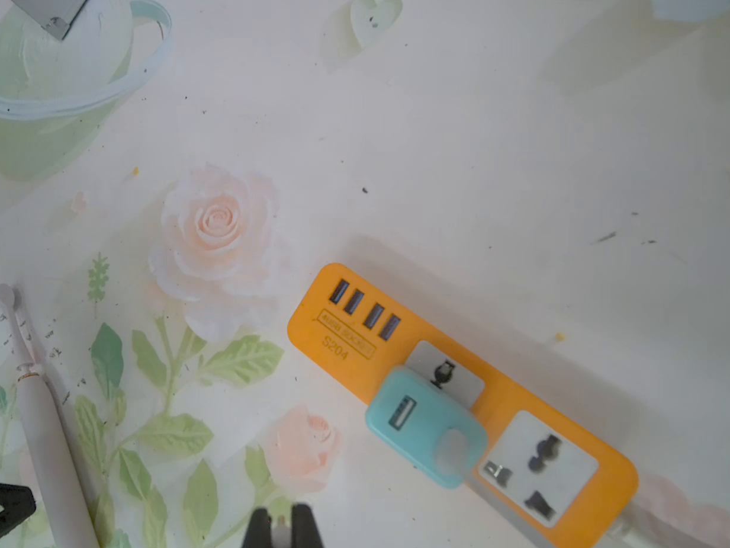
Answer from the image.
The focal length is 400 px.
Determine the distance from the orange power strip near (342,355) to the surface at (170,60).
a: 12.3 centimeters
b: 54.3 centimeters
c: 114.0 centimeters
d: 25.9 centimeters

d

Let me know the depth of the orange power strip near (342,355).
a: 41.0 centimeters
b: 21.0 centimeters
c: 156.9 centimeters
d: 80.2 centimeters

b

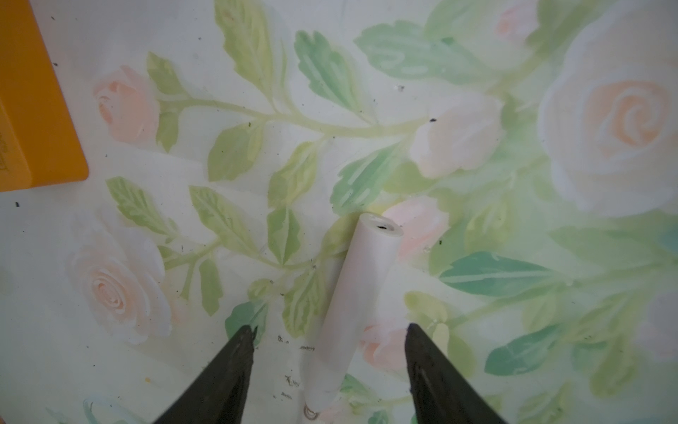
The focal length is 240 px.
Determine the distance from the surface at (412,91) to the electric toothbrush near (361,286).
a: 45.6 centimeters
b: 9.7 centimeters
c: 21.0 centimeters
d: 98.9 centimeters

b

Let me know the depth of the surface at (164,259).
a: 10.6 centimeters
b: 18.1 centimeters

b

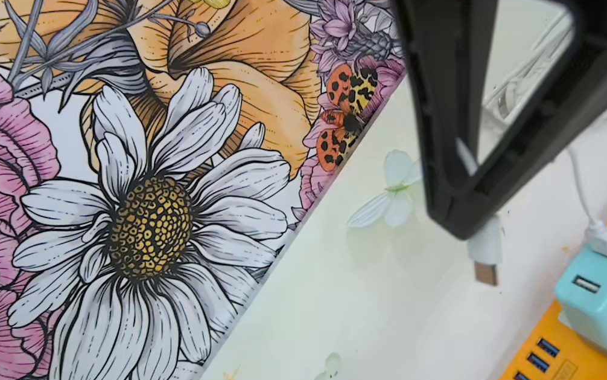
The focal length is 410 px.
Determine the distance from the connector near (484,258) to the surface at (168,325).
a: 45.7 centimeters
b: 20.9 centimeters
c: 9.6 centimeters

a

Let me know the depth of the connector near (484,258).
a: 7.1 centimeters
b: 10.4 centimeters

b

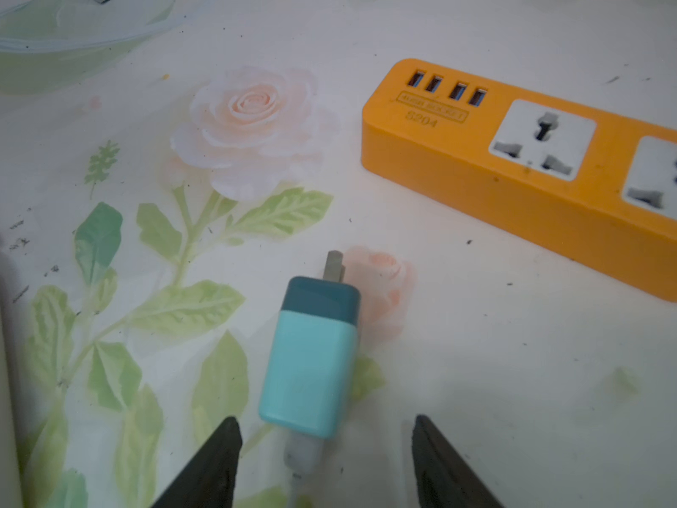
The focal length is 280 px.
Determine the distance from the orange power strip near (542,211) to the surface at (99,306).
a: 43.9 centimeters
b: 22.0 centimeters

b

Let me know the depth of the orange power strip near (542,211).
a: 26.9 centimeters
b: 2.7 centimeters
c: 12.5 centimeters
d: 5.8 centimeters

c

